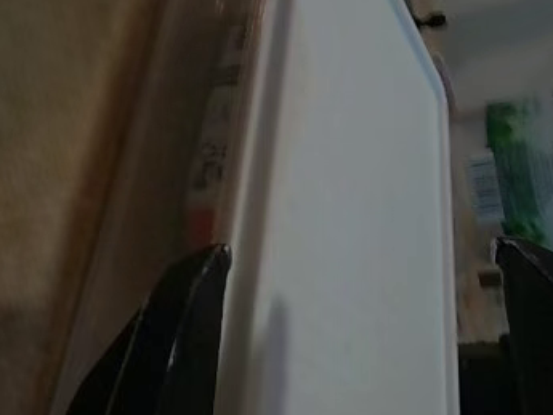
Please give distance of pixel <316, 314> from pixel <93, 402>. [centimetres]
7.3 centimetres
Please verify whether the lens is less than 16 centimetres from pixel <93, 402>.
yes
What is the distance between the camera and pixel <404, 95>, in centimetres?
22.2 centimetres
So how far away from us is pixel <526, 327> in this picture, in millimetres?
96 millimetres
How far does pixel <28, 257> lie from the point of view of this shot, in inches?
5.3 inches
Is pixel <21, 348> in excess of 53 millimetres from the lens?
yes
